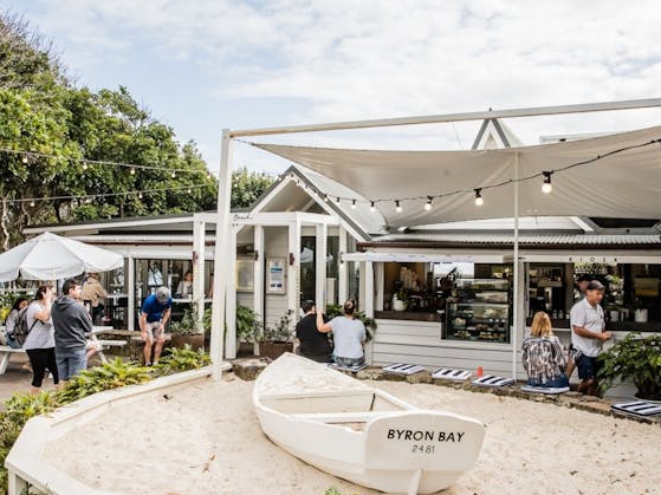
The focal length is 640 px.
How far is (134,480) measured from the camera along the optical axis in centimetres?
496

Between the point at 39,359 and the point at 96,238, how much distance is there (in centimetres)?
923

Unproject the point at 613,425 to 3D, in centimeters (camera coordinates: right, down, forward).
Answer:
(310, 196, 713)

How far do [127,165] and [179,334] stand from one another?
10077 millimetres

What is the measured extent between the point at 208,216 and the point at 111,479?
9.28m

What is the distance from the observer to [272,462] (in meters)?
5.60

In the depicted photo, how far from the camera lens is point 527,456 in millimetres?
6066

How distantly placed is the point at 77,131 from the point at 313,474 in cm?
1915

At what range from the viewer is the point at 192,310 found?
1408cm

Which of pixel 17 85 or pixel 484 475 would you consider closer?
pixel 484 475

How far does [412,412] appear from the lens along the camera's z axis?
4363mm

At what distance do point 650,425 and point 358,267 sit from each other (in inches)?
293

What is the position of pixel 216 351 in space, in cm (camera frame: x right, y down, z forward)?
(-149, 136, 841)

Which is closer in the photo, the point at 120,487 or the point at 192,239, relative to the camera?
the point at 120,487

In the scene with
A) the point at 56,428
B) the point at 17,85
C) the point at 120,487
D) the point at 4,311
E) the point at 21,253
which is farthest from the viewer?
the point at 17,85

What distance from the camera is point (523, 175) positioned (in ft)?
30.5

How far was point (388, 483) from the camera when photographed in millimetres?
4733

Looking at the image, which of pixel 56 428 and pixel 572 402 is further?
pixel 572 402

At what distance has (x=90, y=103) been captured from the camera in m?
21.9

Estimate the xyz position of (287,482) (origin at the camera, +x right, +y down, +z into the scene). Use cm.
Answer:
(-34, 188, 515)

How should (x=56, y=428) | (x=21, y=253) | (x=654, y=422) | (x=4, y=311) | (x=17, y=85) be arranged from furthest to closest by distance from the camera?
(x=17, y=85), (x=4, y=311), (x=21, y=253), (x=654, y=422), (x=56, y=428)

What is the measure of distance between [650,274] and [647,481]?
257 inches

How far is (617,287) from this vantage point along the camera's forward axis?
11240 millimetres
